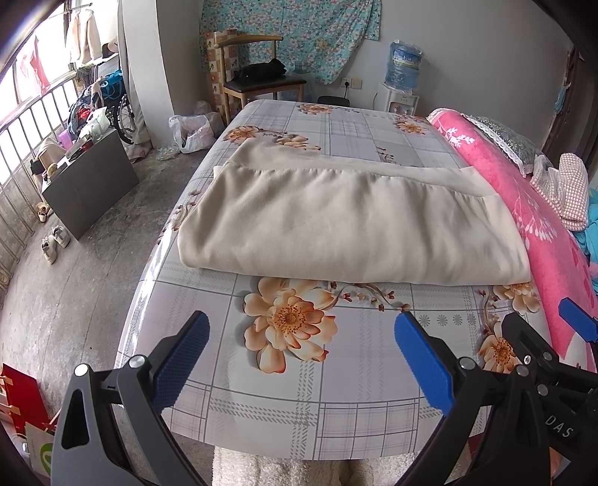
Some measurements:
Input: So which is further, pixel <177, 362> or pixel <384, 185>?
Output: pixel <384, 185>
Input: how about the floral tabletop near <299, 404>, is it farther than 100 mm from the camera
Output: yes
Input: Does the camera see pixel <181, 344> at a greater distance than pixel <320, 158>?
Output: no
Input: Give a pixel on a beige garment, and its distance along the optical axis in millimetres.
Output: <351, 228>, 244 mm
